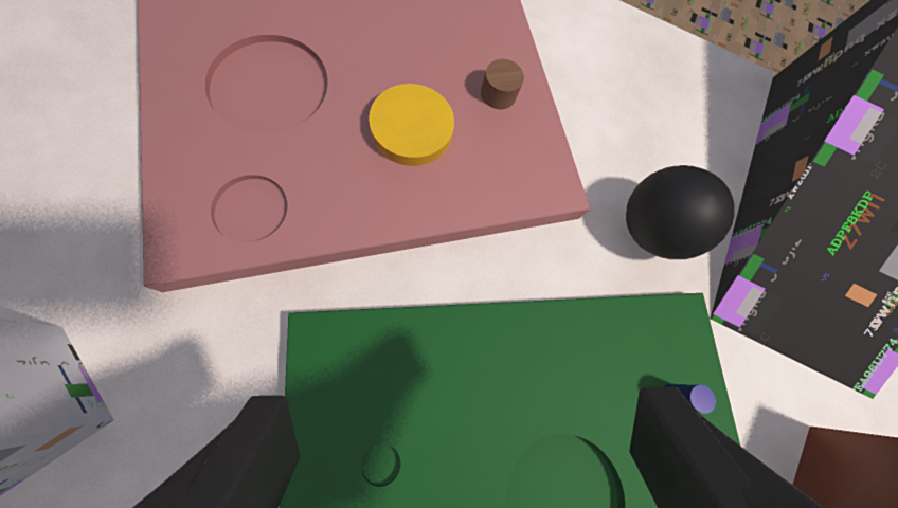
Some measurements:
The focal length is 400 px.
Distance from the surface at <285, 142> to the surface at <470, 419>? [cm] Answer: 13.3
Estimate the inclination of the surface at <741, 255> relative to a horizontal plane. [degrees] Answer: 90
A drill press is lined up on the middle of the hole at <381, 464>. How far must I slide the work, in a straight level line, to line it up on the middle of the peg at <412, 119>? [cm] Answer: 13.3
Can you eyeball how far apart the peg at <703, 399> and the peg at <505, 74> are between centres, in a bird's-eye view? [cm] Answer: 14.9
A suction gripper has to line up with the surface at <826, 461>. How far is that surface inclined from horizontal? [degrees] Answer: 90
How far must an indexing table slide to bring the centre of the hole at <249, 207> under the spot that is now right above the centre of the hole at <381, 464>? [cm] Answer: 10.8
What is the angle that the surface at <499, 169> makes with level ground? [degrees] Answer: 0
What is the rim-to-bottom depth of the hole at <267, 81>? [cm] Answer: 0.4
